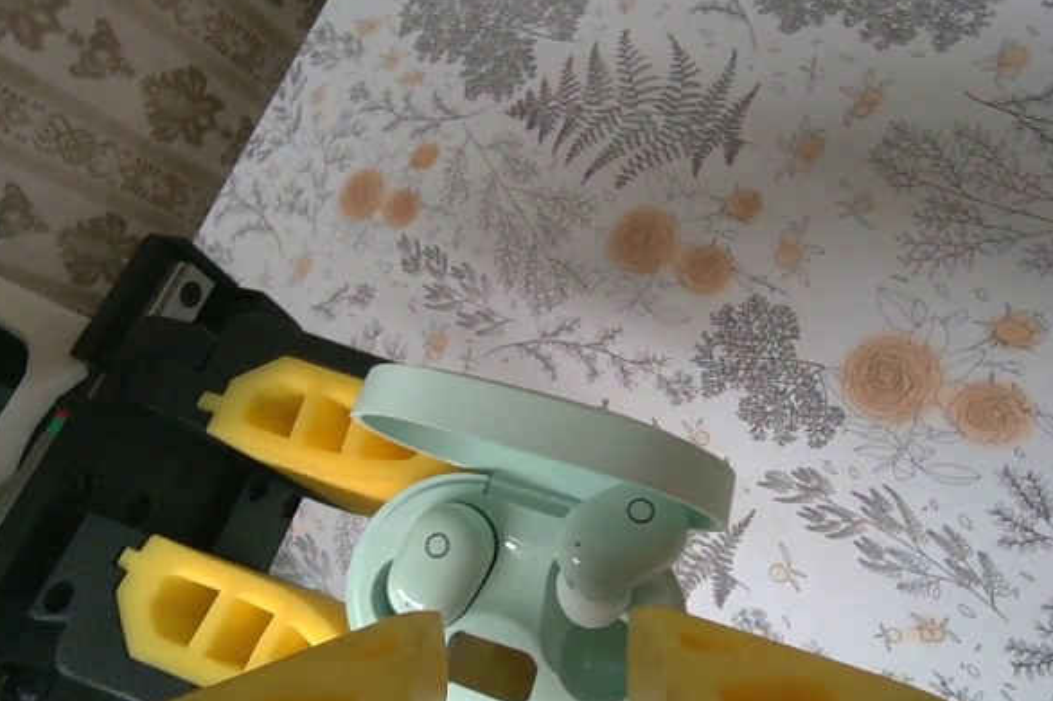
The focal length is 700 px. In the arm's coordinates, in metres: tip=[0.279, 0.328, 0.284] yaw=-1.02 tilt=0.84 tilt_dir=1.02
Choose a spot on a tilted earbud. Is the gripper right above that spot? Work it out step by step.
Tilted earbud: at (617, 545)
Spot straight below the gripper: (591, 630)
Offset right in the image ≈ 0.006 m
Offset up in the image ≈ 0.012 m
Image right, in the arm's axes = (cos(yaw), sin(yaw)) = (cos(-1.02), sin(-1.02)) = (0.523, -0.852)
Image up, in the arm's axes = (-sin(yaw), cos(yaw)) = (0.852, 0.523)
Move = offset right * image right + offset up * image up = 0.006 * (0.523, -0.852) + 0.012 * (0.852, 0.523) = (0.013, 0.001) m
New position = tip + move = (0.279, 0.328) + (0.013, 0.001) = (0.292, 0.329) m
Length of the move = sqrt(0.013^2 + 0.001^2) = 0.013 m
Lined up (within 0.02 m)? 0.013 < 0.02, so yes
